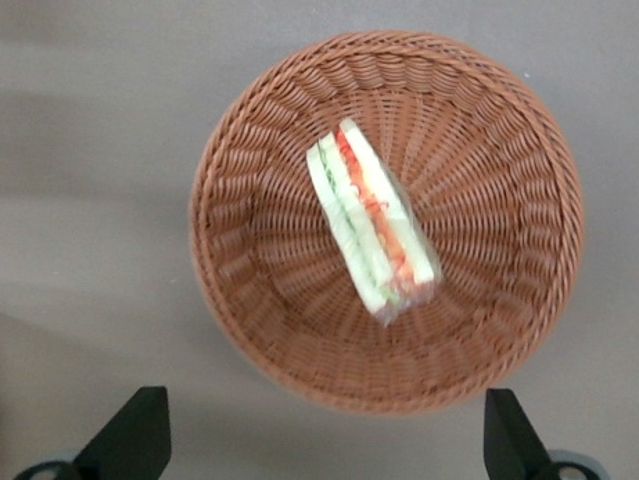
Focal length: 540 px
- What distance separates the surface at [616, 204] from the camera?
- 426 mm
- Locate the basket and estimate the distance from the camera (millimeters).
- [257, 341], 437 mm
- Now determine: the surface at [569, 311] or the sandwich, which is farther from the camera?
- The surface at [569, 311]
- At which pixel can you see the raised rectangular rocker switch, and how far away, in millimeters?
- Can't see any raised rectangular rocker switch
